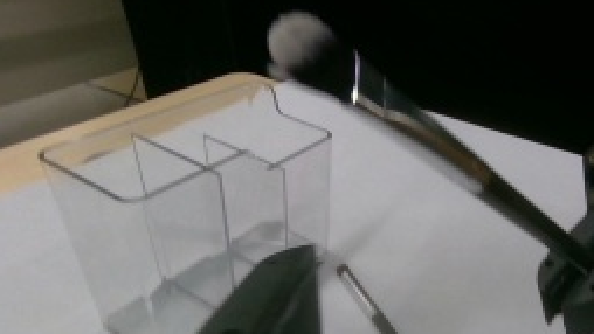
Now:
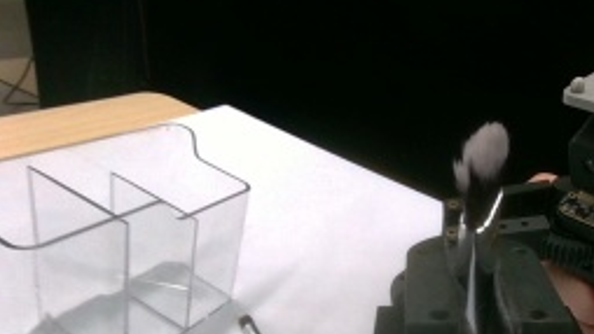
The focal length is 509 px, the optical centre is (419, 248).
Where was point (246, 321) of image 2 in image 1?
[343, 269]
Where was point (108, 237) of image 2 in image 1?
[206, 193]
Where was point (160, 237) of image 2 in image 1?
[252, 192]
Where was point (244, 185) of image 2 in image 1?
[325, 133]
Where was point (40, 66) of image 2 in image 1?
[146, 71]
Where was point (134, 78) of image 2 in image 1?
[223, 65]
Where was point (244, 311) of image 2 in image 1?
[340, 261]
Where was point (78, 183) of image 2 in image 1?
[175, 148]
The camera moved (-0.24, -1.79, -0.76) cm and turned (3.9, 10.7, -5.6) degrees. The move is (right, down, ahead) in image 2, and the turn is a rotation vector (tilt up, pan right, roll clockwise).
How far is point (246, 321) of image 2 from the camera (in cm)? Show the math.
Same point in image 1: (343, 269)
Lens distortion: small
Corrected for the turn = (343, 269) rotated by (-3.9, -10.7, 5.6) degrees = (238, 293)
Shift in y = 293 − 321 = -28 px
Pixels from centre = 293 − 248 = 45 px
Depth = (focal length × move down − pixels from centre × move ahead) / shift = (509 × (-1.79) − 45 × (-0.76)) / (-28) = (-911.11 − (-34.2)) / (-28) = -876.91 / (-28) = 31.3 cm
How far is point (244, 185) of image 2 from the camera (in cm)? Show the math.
Same point in image 1: (325, 133)
Lens distortion: small
Corrected for the turn = (325, 133) rotated by (-3.9, -10.7, 5.6) degrees = (235, 150)
Shift in y = 150 − 185 = -35 px
Pixels from centre = 150 − 248 = -98 px
Depth = (focal length × move down − pixels from centre × move ahead) / shift = (509 × (-1.79) − (-98) × (-0.76)) / (-35) = (-911.11 − 74.48) / (-35) = -985.59 / (-35) = 28.2 cm
